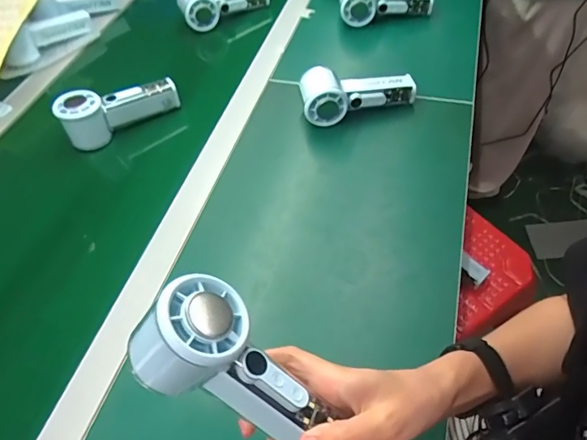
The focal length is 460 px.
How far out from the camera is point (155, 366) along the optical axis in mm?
283

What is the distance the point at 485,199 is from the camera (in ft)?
4.77

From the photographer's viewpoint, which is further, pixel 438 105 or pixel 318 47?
pixel 318 47

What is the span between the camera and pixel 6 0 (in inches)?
30.61

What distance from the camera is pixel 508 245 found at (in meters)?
0.81

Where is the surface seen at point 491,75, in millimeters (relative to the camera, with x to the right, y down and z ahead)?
(496, -360, 1105)

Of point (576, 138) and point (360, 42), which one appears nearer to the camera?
point (360, 42)

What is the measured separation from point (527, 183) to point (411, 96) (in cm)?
105.8

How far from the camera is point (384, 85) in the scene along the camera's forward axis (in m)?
0.62

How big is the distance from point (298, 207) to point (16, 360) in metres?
0.60

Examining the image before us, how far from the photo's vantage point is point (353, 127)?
2.000 feet

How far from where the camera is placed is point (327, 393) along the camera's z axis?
0.29 meters

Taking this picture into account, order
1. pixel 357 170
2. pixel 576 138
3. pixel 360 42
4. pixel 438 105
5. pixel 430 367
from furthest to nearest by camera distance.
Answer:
pixel 576 138
pixel 360 42
pixel 438 105
pixel 357 170
pixel 430 367

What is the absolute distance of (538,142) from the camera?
56.67 inches

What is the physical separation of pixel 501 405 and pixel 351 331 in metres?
0.15

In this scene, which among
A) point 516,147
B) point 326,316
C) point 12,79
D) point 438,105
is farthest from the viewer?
point 516,147

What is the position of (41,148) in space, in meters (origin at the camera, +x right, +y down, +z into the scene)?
(-0.416, -0.118, 0.792)

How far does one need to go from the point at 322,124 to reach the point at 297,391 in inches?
15.88

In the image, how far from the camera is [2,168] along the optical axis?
76.9 cm

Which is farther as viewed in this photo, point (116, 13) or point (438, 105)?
point (116, 13)

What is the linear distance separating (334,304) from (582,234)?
49.14 inches

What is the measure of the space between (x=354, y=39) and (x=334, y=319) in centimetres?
62.2

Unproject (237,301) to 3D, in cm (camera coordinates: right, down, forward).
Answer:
(-3.5, 5.1, 29.0)
